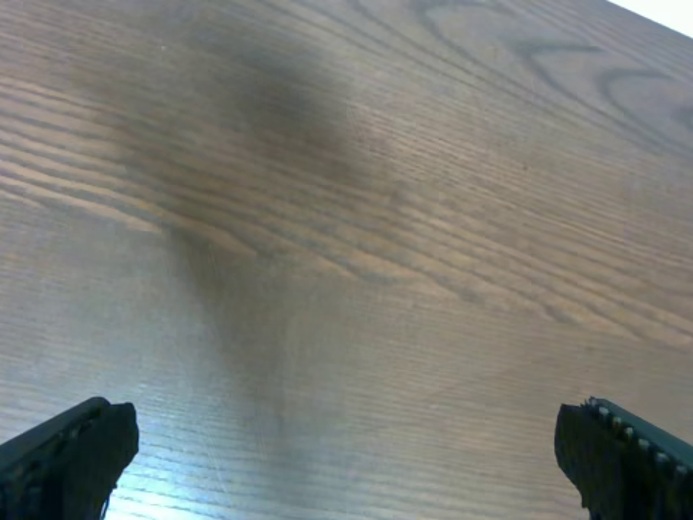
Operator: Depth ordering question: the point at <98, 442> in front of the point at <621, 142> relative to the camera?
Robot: Yes
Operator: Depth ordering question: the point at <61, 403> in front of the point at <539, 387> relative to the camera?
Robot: Yes
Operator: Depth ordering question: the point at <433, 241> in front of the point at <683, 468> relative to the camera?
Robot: No
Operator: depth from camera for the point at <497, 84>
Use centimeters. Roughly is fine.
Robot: 42 centimeters
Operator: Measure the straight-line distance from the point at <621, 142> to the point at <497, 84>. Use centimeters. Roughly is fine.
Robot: 14 centimeters
